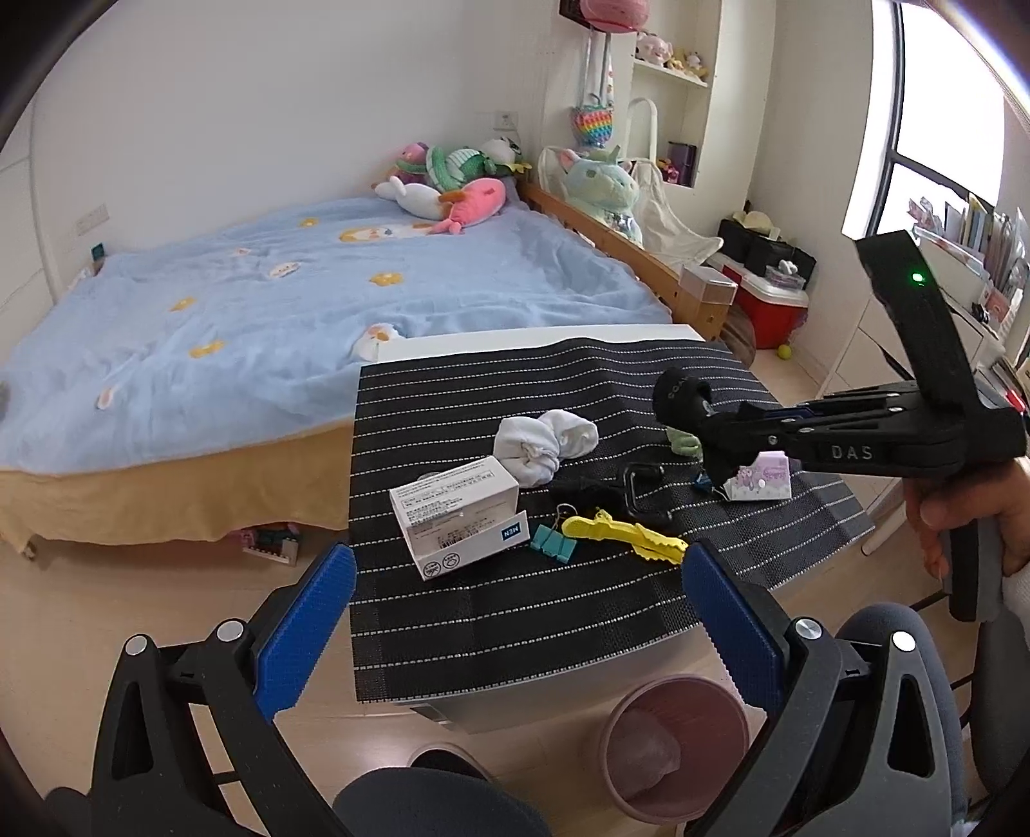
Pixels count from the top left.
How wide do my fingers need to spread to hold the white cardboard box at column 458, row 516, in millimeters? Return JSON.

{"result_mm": 67}

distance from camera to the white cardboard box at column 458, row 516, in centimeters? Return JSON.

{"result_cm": 20.2}

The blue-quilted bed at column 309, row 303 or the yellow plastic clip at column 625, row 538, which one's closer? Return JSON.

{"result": "yellow plastic clip"}

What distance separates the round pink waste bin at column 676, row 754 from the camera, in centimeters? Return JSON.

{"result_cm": 44.8}

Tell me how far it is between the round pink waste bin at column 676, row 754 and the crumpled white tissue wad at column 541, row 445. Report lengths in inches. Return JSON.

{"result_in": 23.3}

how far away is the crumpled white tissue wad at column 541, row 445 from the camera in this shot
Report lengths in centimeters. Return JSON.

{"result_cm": 26.2}

